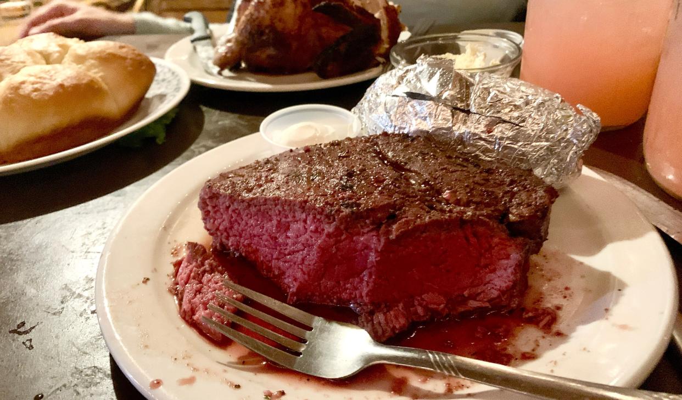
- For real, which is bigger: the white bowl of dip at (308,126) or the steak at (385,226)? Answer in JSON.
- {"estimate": "steak"}
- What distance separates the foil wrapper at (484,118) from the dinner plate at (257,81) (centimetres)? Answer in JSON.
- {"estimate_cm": 24.2}
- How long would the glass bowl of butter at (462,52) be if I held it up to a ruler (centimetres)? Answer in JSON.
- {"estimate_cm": 10.0}
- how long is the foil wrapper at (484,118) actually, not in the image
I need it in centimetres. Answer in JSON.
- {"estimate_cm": 12.7}
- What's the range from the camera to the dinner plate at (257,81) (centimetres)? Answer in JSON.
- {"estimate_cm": 51.6}
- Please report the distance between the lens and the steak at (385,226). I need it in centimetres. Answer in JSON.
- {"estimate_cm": 28.5}
